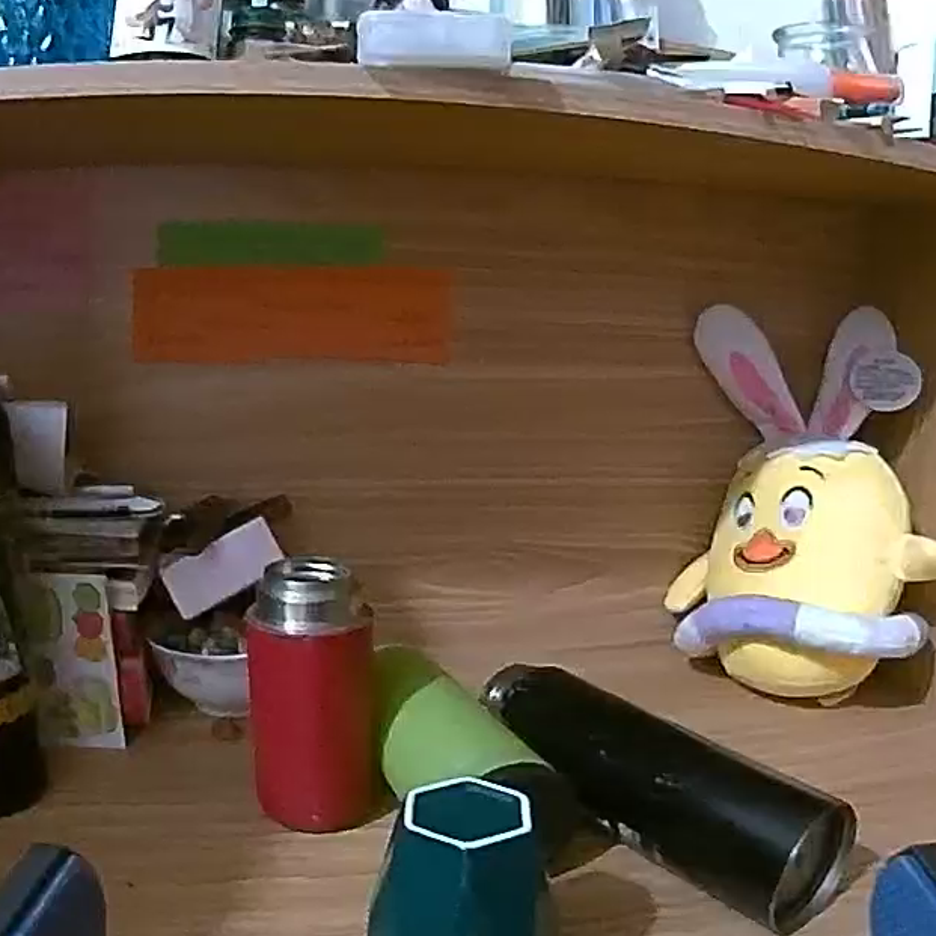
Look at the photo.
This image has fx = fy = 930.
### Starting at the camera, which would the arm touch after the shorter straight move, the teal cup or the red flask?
The teal cup

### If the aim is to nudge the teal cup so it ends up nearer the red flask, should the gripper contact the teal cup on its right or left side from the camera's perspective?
Right

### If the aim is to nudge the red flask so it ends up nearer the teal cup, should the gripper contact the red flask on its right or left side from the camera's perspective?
Left

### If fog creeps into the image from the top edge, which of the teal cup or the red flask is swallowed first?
The red flask

